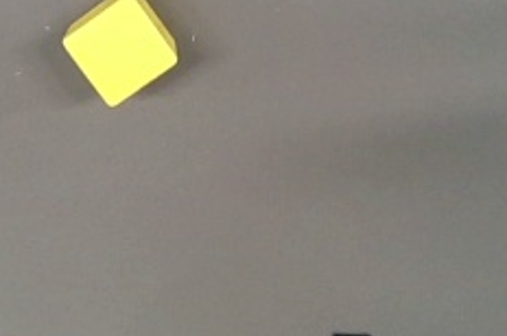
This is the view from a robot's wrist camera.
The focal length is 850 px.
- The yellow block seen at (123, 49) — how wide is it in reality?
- about 0.052 m
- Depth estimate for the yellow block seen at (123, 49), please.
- about 0.481 m
